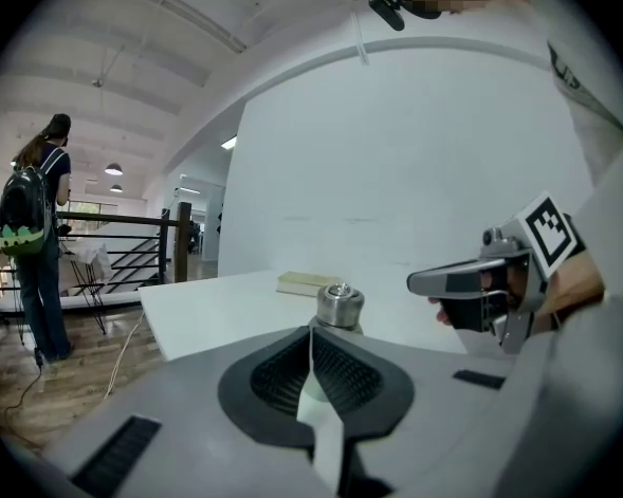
What's the distance from my viewpoint to the cup @ (337, 303)?
(1) 28.0 centimetres
(2) 15.4 centimetres
Answer: 2
How far would I have to move to get from the surface at (378, 166) to the cup @ (337, 303) in a straight line?
(1) 64.9 centimetres
(2) 133.0 centimetres
(3) 272.4 centimetres
(4) 558.1 centimetres
Answer: 1
Compute the depth of the surface at (226, 157) in camera coordinates.
(1) 552.9 centimetres
(2) 391.6 centimetres
Answer: 2
